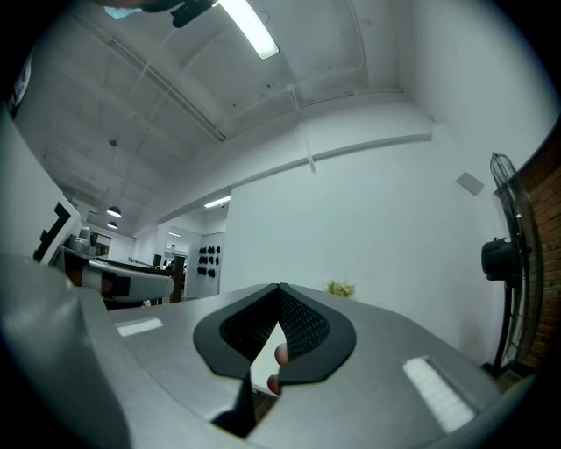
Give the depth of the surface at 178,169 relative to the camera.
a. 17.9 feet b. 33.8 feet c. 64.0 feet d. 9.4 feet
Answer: d
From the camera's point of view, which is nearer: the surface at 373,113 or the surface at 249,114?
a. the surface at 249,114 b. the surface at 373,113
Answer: b
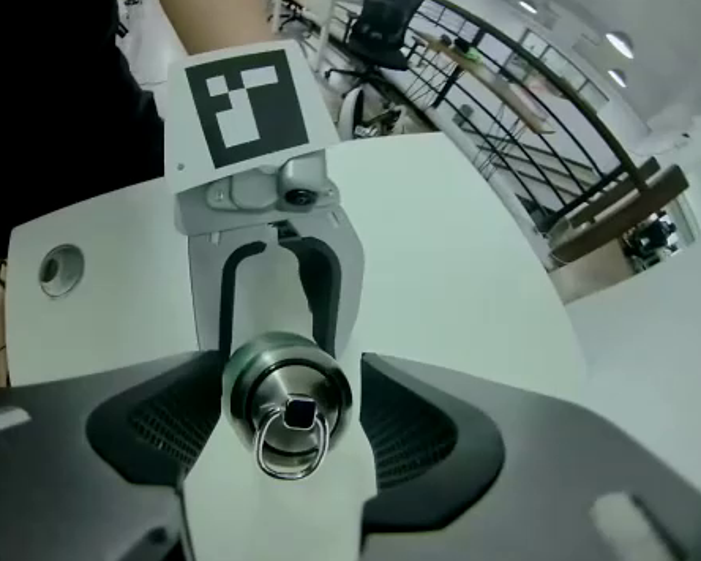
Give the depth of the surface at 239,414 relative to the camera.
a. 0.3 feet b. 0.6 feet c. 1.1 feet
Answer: a
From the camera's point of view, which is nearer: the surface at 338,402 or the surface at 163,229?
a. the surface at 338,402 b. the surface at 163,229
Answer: a
